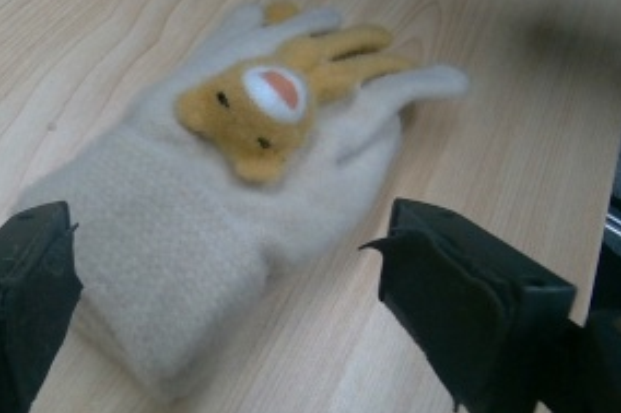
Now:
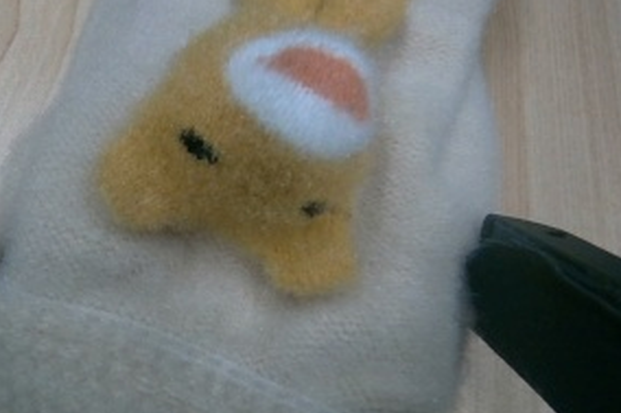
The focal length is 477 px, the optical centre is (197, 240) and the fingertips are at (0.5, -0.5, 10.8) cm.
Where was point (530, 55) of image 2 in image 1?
[447, 156]
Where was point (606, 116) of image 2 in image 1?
[478, 204]
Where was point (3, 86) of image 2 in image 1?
[139, 67]
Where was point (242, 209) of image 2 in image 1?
[232, 130]
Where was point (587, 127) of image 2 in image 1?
[463, 206]
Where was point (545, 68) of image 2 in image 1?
[453, 166]
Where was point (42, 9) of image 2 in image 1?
[174, 36]
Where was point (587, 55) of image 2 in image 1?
[482, 168]
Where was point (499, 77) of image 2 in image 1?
[422, 160]
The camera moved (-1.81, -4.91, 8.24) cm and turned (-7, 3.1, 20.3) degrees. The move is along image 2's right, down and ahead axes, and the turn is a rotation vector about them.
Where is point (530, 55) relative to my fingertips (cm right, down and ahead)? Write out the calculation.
Match in image 1: (447, 156)
Lens distortion: small
With the camera's turn undone = (447, 156) rotated by (7, -3.1, -20.3) degrees = (370, 19)
Shift in x = 370 - 530 = -160 px
Pixels from centre = 370 - 197 = 173 px
Depth = (focal length × move right - pixels from centre × move ahead) / shift = (477 × (-1.81) - 173 × 8.24) / (-160) = (-863.37 - 1425.52) / (-160) = -2288.89 / (-160) = 14.3 cm
Right of the camera = (x - centre x) × depth / focal length = (530 - 197) × 14.3 / 477 = 10.0 cm
Down from the camera = (y - centre y) × depth / focal length = (55 - 240) × 14.3 / 477 = -5.5 cm
Offset = (right, down, depth) - fingertips = (10.0, -5.5, 14.3) - (0.5, -0.5, 10.8) = (9.5, -5.0, 3.5) cm
Between the fingers? no
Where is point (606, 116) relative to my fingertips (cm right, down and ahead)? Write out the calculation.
Match in image 1: (478, 204)
Lens distortion: small
With the camera's turn undone = (478, 204) rotated by (7, -3.1, -20.3) degrees = (412, 56)
Shift in x = 412 - 606 = -194 px
Pixels from centre = 412 - 197 = 215 px
Depth = (focal length × move right - pixels from centre × move ahead) / shift = (477 × (-1.81) - 215 × 8.24) / (-194) = (-863.37 - 1771.6) / (-194) = -2634.97 / (-194) = 13.6 cm
Right of the camera ≈ 11.8 cm
Down from the camera ≈ -3.6 cm
Offset = (right, down, depth) - fingertips = (11.8, -3.6, 13.6) - (0.5, -0.5, 10.8) = (11.3, -3.1, 2.8) cm
Between the fingers? no
